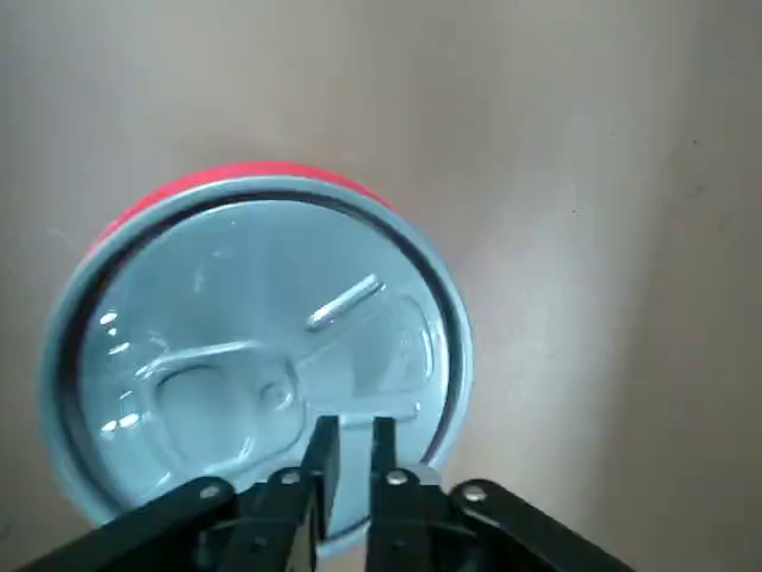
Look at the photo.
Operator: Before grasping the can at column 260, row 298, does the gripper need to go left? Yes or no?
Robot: Yes
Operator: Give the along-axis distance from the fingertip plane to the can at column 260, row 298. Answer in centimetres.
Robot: 2.0
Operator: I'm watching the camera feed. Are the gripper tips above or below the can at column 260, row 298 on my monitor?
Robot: Below
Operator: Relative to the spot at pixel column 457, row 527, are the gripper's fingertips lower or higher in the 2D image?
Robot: Higher
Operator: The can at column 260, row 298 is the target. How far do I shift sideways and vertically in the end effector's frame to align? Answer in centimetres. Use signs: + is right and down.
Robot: (-3.7, -4.6)
